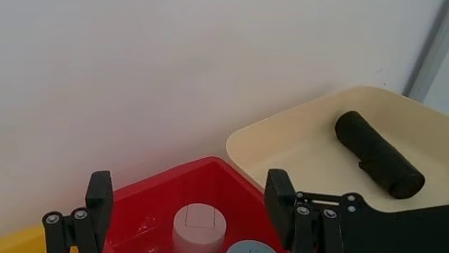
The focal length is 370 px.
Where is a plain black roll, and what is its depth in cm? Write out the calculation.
Pixel: (377, 154)
Opposite edges: (363, 170), (390, 143)
Apparent span = √((390 - 363)² + (170 - 143)²) = 38 px
Real span ≈ 5.5 cm
Distance = focal length × real span / apparent span = 370 × 5.5 / 38 = 53.6 cm
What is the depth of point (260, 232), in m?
0.403
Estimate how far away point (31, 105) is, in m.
0.350
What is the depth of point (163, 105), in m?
0.445
